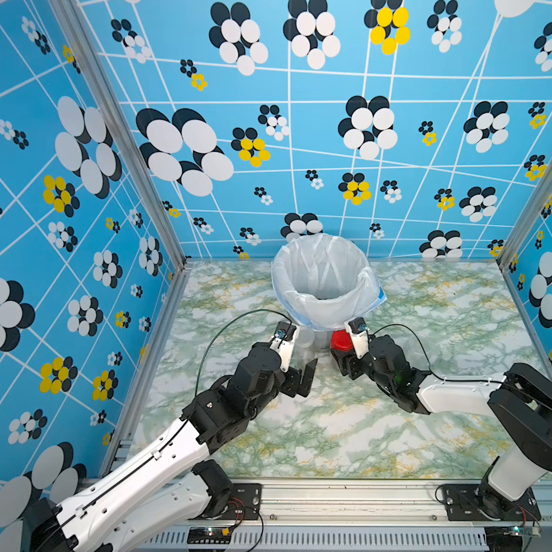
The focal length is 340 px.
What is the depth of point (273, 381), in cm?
56.5
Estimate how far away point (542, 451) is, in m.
0.462
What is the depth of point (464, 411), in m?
0.583
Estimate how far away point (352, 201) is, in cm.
109.6
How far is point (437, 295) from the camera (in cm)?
113.4
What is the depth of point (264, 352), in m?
0.573
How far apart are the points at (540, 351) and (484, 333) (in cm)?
18.8
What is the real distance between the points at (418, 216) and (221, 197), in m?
0.645
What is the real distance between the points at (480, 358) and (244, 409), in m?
0.732
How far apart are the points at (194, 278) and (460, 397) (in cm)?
93.8
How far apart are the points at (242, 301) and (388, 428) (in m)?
0.595
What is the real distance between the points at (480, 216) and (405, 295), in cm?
36.1
